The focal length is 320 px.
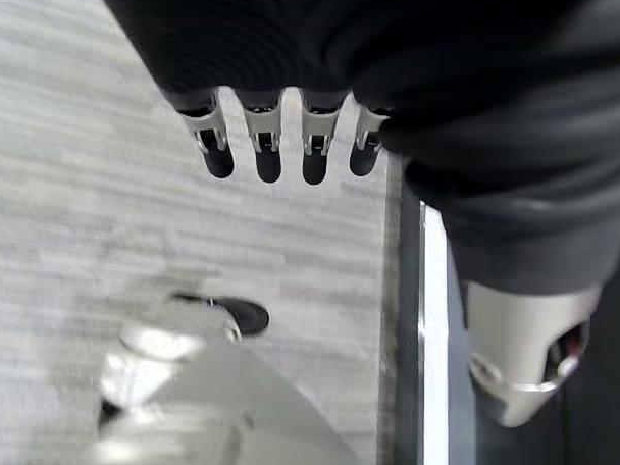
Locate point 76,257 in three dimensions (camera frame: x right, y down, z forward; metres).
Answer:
(-0.401, 0.044, 0.556)

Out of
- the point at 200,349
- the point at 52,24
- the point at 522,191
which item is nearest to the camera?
the point at 522,191

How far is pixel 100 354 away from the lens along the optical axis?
1.733 ft

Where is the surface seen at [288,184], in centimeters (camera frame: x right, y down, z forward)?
(-4.6, -10.5, 69.8)

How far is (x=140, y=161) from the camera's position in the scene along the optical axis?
61.7cm

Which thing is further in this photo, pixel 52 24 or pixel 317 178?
pixel 52 24

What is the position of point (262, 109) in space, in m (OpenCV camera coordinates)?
(-0.021, -0.056, 0.149)

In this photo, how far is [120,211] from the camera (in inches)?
23.26

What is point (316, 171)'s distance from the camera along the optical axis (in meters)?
0.189

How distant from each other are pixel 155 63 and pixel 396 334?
0.714 meters

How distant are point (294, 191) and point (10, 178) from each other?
49.6cm

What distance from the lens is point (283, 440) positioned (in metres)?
0.121

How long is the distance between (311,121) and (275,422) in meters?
0.132

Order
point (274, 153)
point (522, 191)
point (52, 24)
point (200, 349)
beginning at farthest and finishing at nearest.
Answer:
1. point (52, 24)
2. point (200, 349)
3. point (274, 153)
4. point (522, 191)

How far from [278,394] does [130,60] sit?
0.722 metres

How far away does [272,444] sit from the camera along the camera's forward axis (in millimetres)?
117

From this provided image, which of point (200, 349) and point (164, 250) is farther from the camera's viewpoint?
point (164, 250)

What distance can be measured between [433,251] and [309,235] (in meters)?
0.253

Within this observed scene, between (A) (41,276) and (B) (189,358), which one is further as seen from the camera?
(A) (41,276)

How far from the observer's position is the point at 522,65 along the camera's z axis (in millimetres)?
38

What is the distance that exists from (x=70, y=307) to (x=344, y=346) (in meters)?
0.502

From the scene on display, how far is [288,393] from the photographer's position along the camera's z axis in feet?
0.571

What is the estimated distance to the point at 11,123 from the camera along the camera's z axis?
22.31 inches
